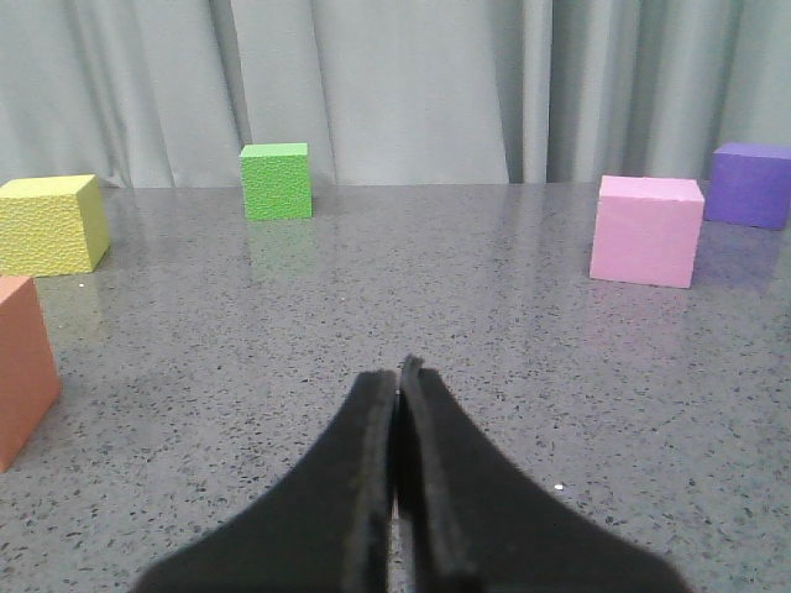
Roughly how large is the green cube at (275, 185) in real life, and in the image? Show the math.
True size ~ 7.1 cm
Edge pixels: (274, 143), (277, 217)
Apparent size = sqrt((277 - 274)**2 + (217 - 143)**2) = 74 px
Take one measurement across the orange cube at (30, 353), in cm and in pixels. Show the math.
True size ~ 6.9 cm
Edge pixels: (30, 278), (30, 435)
Apparent size = 435 - 278 = 157 px
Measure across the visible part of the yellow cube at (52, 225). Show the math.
True size ~ 7.6 cm
Edge pixels: (50, 177), (56, 274)
Apparent size = sqrt((56 - 50)**2 + (274 - 177)**2) = 97 px
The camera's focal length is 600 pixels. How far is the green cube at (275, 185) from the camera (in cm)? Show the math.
Distance from the camera = focal length * true size / apparent size = 600 * 7.1 / 74 = 57.6 cm
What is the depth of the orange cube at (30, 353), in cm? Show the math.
Distance from the camera = focal length * true size / apparent size = 600 * 6.9 / 157 = 26.4 cm
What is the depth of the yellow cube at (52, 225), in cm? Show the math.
Distance from the camera = focal length * true size / apparent size = 600 * 7.6 / 97 = 47.0 cm
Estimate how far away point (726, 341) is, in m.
0.33
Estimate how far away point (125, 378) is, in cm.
31.0
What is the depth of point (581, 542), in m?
0.06
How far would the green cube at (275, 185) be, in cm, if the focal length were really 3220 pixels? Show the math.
Distance from the camera = focal length * true size / apparent size = 3220 * 7.1 / 74 = 308.9 cm
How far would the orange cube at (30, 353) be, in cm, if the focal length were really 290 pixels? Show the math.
Distance from the camera = focal length * true size / apparent size = 290 * 6.9 / 157 = 12.7 cm
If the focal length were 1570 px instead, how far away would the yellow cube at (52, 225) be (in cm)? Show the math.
Distance from the camera = focal length * true size / apparent size = 1570 * 7.6 / 97 = 123.0 cm
